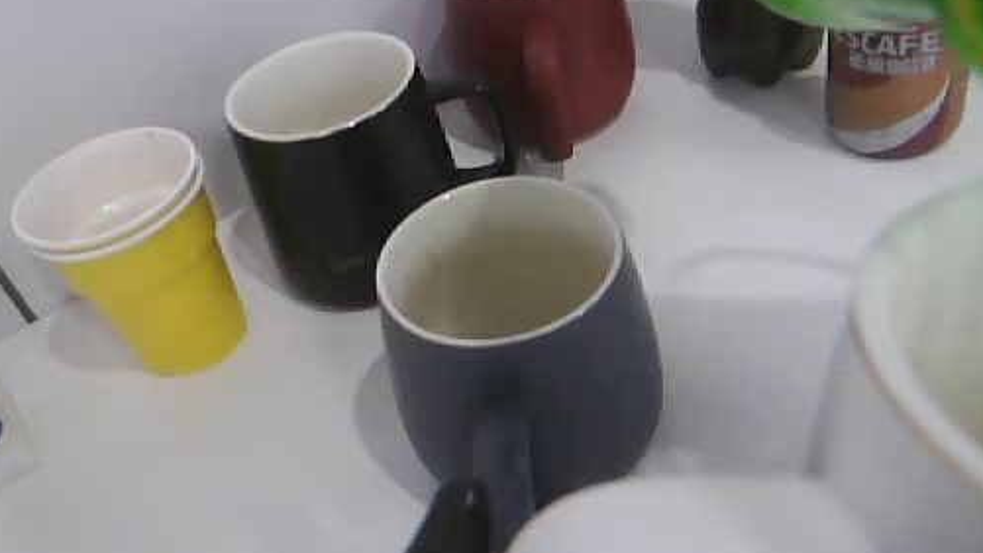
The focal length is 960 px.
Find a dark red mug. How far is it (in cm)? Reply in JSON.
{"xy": [538, 26], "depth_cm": 43.0}
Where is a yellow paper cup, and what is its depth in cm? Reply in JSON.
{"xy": [138, 244], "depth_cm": 35.4}
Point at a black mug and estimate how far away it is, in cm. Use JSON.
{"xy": [342, 155], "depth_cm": 37.3}
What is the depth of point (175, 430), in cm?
38.7
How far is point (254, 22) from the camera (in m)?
0.460
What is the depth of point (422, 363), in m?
0.286
